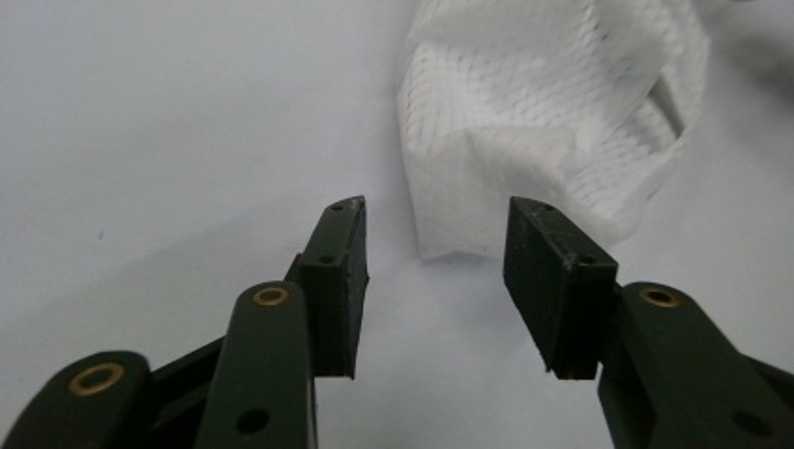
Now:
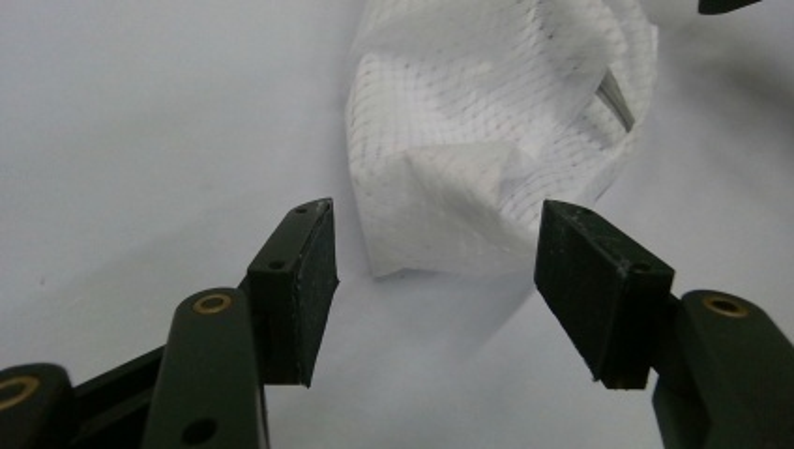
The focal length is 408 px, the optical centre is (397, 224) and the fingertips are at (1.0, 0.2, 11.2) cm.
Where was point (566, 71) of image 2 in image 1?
[618, 72]
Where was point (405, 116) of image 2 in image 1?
[459, 105]
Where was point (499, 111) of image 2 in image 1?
[548, 108]
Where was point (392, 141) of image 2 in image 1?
[448, 124]
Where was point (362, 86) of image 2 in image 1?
[418, 73]
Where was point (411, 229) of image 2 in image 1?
[464, 210]
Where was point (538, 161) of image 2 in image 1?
[590, 157]
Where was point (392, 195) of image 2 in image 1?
[449, 174]
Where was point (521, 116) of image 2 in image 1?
[570, 116]
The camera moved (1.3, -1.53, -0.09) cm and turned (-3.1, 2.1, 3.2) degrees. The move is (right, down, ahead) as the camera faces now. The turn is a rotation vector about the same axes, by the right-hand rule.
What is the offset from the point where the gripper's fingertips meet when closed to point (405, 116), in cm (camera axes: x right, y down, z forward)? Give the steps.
Same point in image 1: (459, 105)
Lens distortion: small
With the camera's turn undone = (459, 105) rotated by (3.1, -2.1, -3.2) degrees = (437, 78)
Disparity in y = 78 - 116 = -38 px
Pixels from centre = 78 - 224 = -146 px
Depth = (focal length * move down - pixels from centre * move ahead) / disparity = (408 * (-1.53) - (-146) * (-0.09)) / (-38) = (-624.24 - 13.14) / (-38) = -637.38 / (-38) = 16.8 cm
Right of the camera = (x - centre x) * depth / focal length = (405 - 397) * 16.8 / 408 = 0.3 cm
Down from the camera = (y - centre y) * depth / focal length = (116 - 224) * 16.8 / 408 = -4.4 cm
Offset = (right, down, depth) - fingertips = (0.3, -4.4, 16.8) - (1.0, 0.2, 11.2) = (-0.7, -4.6, 5.6) cm
Is that point where the fingertips would close? no
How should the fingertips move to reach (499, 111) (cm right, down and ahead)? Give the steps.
Same point in image 1: (548, 108)
Lens distortion: small
With the camera's turn undone = (548, 108) rotated by (3.1, -2.1, -3.2) degrees = (526, 77)
Disparity in y = 77 - 111 = -34 px
Pixels from centre = 77 - 224 = -147 px
Depth = (focal length * move down - pixels from centre * move ahead) / disparity = (408 * (-1.53) - (-147) * (-0.09)) / (-34) = (-624.24 - 13.23) / (-34) = -637.47 / (-34) = 18.7 cm
Right of the camera = (x - centre x) * depth / focal length = (499 - 397) * 18.7 / 408 = 4.7 cm
Down from the camera = (y - centre y) * depth / focal length = (111 - 224) * 18.7 / 408 = -5.2 cm
Offset = (right, down, depth) - fingertips = (4.7, -5.2, 18.7) - (1.0, 0.2, 11.2) = (3.7, -5.4, 7.5) cm
Is that point where the fingertips would close? no
